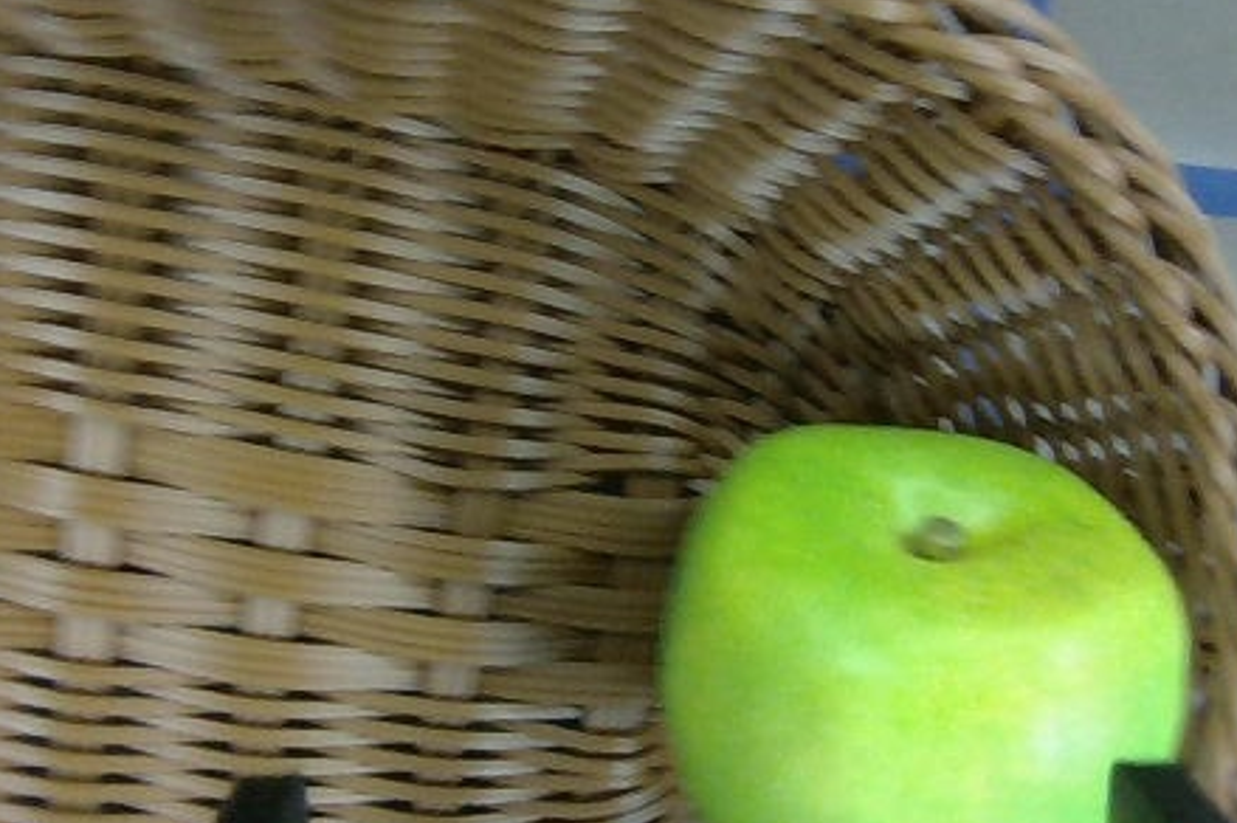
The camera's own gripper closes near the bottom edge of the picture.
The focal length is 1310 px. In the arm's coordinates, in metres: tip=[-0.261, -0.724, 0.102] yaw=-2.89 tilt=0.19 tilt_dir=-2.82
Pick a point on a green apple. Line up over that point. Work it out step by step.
Green apple: pixel (914, 593)
Where the gripper would land: (580, 586)
Gap right in the image ≈ 0.041 m
Gap up in the image ≈ 0.013 m
Image right, in the arm's axes = (cos(yaw), sin(yaw)) = (cos(-2.89), sin(-2.89)) = (-0.969, -0.249)
Image up, in the arm's axes = (-sin(yaw), cos(yaw)) = (0.249, -0.969)
Move = gap right × image right + gap up × image up = 0.041 × (-0.969, -0.249) + 0.013 × (0.249, -0.969) = (-0.036, -0.023) m
Target = tip + move = (-0.261, -0.724) + (-0.036, -0.023) = (-0.297, -0.747) m
Length of the move = √((-0.036)² + (-0.023)²) = 0.043 m
Lined up before the move (within 0.02 m)? 0.043 ≥ 0.02, so no
